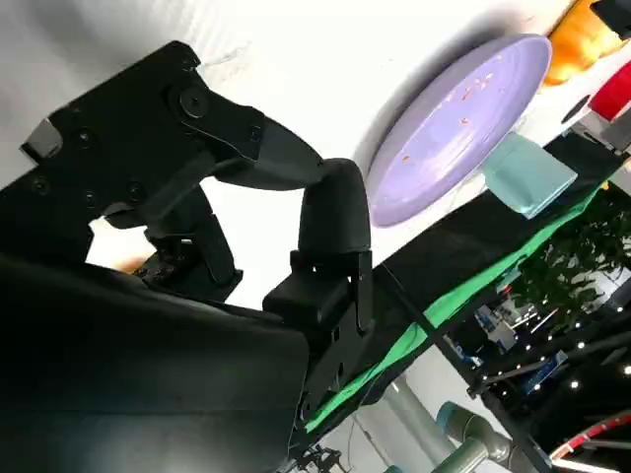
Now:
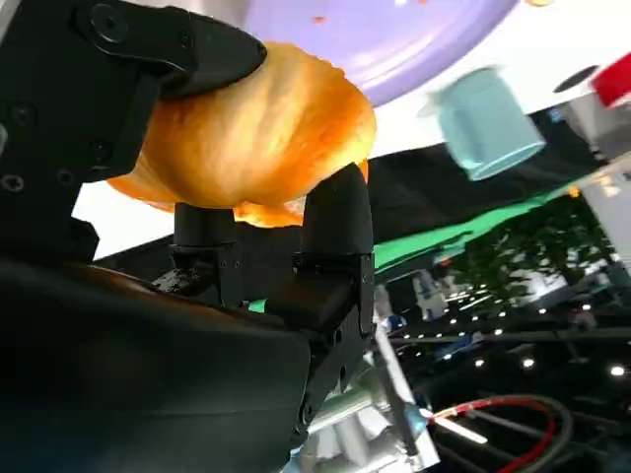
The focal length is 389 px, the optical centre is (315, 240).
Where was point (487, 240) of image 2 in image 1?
[535, 255]
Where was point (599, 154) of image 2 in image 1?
[617, 150]
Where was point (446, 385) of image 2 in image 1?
[548, 419]
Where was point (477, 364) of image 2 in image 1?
[573, 386]
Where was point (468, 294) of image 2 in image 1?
[533, 314]
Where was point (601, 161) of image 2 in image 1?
[622, 155]
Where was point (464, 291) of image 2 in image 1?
[528, 312]
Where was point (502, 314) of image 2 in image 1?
[578, 325]
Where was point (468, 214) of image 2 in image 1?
[521, 240]
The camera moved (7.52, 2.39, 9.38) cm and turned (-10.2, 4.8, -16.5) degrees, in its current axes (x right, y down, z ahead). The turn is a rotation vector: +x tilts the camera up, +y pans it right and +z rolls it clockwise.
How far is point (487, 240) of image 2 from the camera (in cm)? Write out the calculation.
Same point in image 1: (535, 255)
Lens distortion: small
With the camera's turn undone = (535, 255) rotated by (10.2, -4.8, 16.5) degrees = (490, 242)
Disparity in x = 490 - 487 = 3 px, too small to triangulate
Estimated depth: about 444.7 cm
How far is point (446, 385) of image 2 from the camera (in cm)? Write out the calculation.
Same point in image 1: (548, 419)
Lens distortion: small
With the camera's turn undone = (548, 419) rotated by (10.2, -4.8, 16.5) degrees = (448, 383)
Disparity in x = 448 - 446 = 2 px, too small to triangulate
Estimated depth: about 496.3 cm
